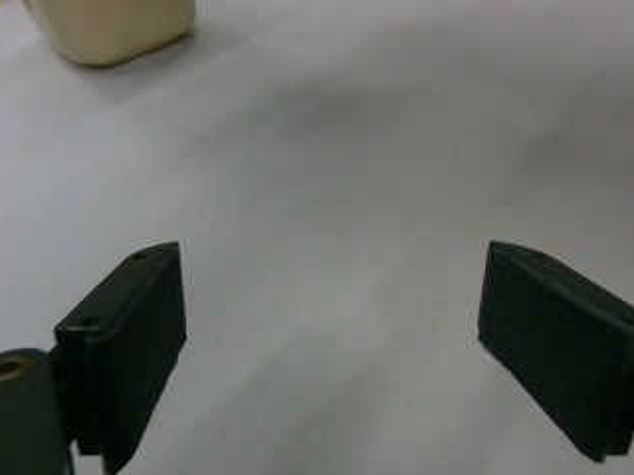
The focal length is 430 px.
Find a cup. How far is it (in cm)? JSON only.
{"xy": [115, 24], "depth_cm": 22.8}
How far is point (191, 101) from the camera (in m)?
0.227
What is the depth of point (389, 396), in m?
0.129
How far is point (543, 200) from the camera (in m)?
0.177
